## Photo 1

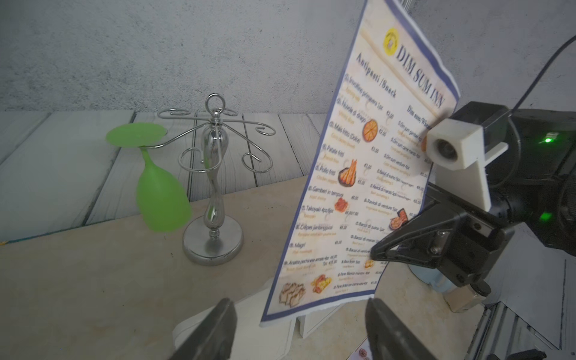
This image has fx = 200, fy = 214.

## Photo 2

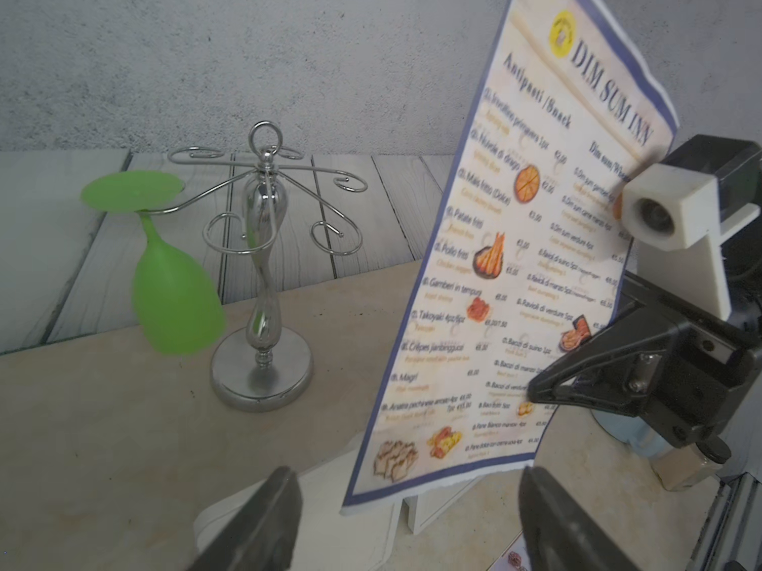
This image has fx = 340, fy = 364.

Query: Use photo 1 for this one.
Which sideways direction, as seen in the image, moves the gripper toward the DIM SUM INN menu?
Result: right
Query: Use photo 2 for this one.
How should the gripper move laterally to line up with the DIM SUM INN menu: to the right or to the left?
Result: right
